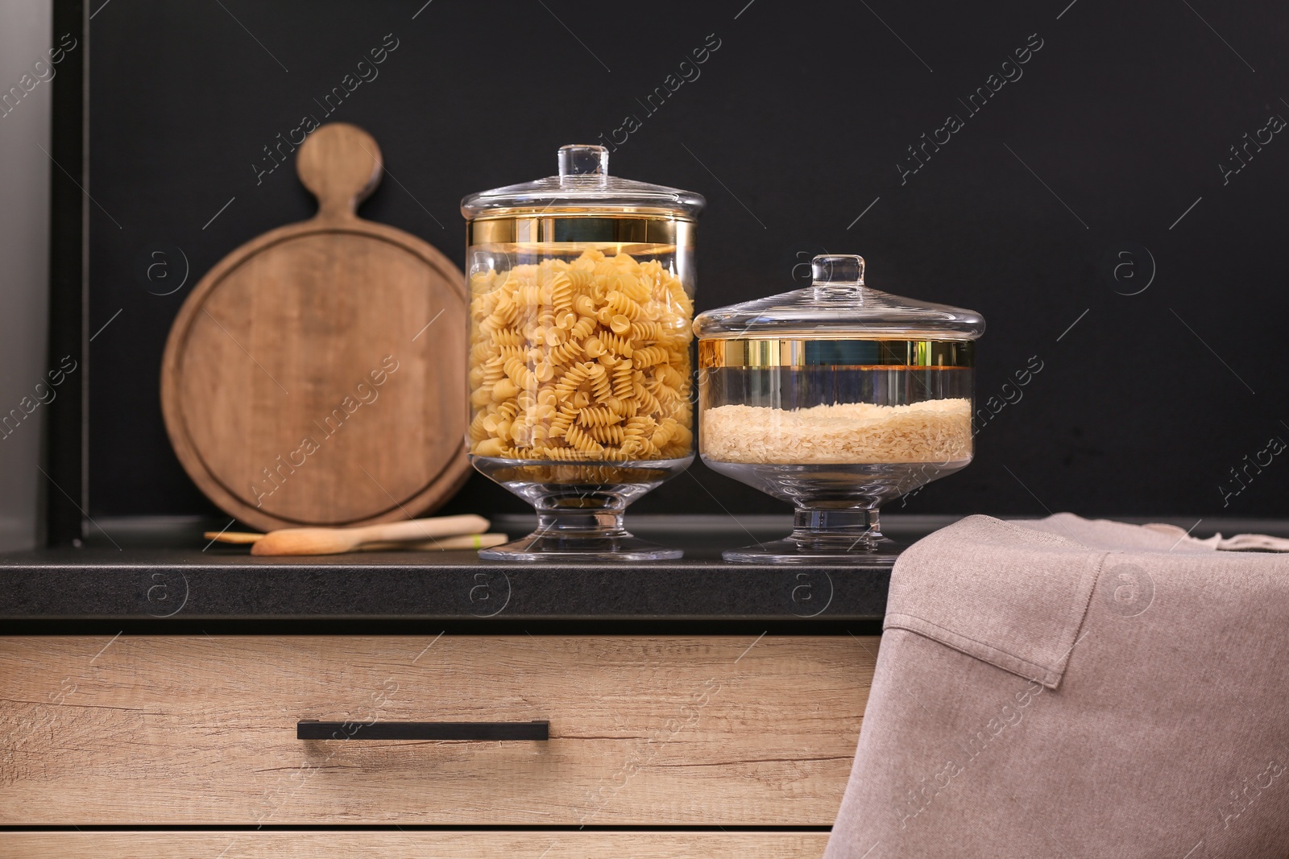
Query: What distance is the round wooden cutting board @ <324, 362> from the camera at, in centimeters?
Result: roughly 120.8 cm
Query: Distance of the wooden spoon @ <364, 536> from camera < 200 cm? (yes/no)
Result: yes
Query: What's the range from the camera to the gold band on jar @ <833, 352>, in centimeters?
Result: roughly 99.3 cm
